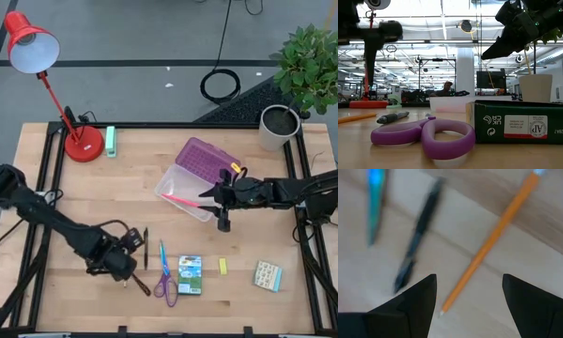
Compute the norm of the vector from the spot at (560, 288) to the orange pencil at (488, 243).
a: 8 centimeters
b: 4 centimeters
a
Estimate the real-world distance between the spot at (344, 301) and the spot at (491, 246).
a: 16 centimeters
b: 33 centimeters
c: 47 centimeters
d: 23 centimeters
d
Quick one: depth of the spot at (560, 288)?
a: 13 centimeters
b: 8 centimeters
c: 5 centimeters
a
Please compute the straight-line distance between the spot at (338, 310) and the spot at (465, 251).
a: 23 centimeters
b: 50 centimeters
a
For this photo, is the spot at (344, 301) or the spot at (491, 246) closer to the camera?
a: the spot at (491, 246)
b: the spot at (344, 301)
a
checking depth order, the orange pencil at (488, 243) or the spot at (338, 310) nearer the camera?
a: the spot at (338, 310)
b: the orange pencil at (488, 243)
b
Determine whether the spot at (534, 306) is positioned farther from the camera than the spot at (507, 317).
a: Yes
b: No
b
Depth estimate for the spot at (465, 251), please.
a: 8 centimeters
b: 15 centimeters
b
